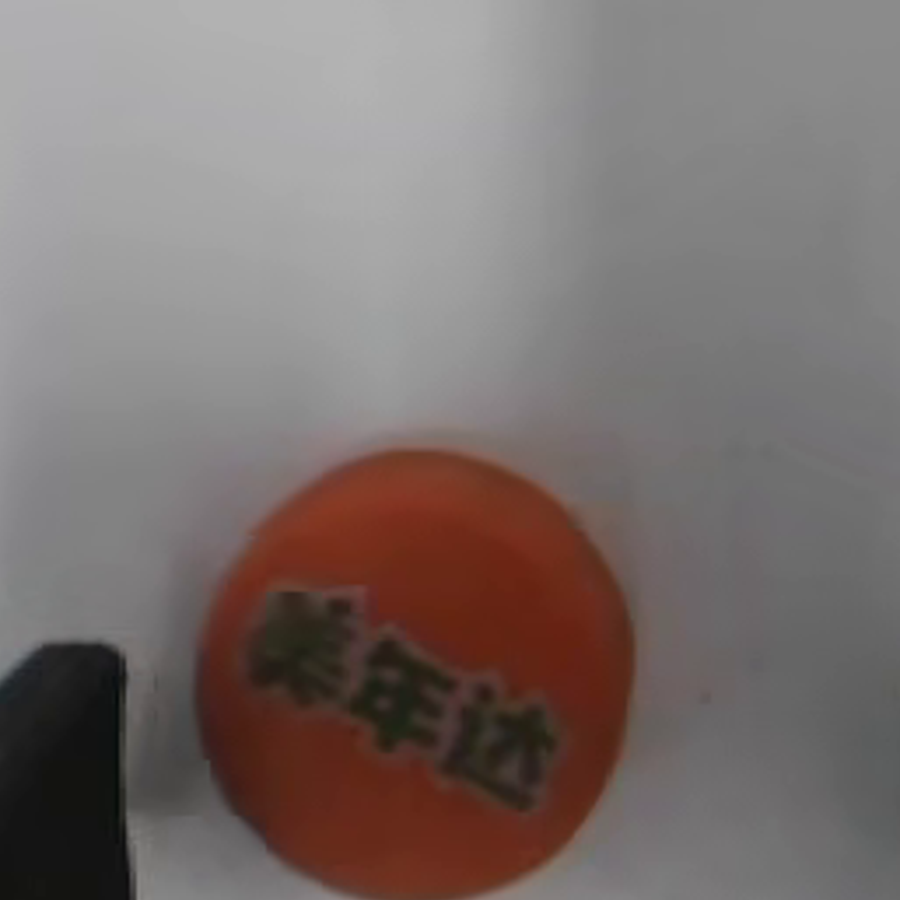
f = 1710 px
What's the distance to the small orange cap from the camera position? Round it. 10 centimeters.
